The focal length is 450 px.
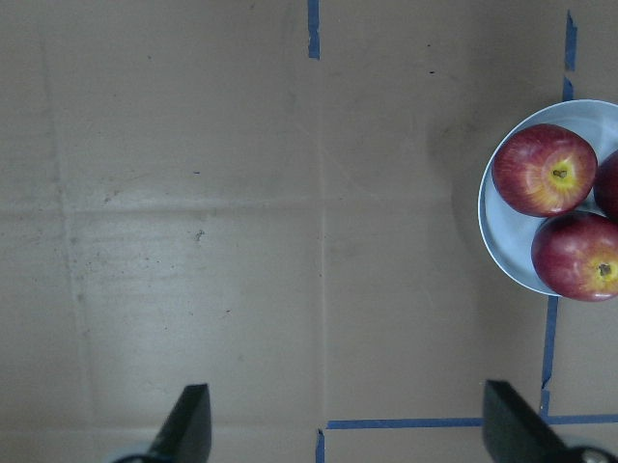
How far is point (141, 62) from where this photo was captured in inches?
16.23

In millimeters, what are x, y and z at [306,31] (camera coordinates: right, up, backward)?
(-3, 184, -408)

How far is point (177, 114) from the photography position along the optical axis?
1.381ft

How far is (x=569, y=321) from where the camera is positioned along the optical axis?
0.455 meters

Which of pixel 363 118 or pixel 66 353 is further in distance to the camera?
pixel 66 353

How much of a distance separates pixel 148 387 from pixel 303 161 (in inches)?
11.21

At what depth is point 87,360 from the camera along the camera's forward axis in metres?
0.463

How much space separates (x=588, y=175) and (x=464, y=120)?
11.6 cm

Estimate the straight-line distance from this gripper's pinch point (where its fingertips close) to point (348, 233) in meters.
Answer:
0.287

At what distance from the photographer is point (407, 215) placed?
0.437 meters

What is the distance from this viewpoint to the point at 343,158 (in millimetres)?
428

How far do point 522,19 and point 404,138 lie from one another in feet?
0.486

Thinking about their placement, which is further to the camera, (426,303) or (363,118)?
(426,303)

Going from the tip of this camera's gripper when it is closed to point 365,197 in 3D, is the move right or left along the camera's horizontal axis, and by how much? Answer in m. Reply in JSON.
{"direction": "right", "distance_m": 0.041}

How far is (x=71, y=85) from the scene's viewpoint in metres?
0.416

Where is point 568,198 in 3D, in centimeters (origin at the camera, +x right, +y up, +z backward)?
(21.0, 2.8, -36.3)

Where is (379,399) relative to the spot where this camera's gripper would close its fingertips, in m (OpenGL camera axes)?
(0.061, -0.118, -0.311)

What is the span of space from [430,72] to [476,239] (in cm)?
16.6

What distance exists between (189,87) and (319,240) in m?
0.189

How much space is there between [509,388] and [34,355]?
1.582 ft

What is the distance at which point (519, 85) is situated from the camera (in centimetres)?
41.5

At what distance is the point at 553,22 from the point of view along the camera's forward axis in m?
0.405

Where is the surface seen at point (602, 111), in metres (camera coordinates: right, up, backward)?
(0.265, 0.111, -0.404)

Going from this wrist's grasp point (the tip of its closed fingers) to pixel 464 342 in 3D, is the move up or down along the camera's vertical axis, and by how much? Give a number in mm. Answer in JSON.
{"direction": "down", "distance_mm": 55}
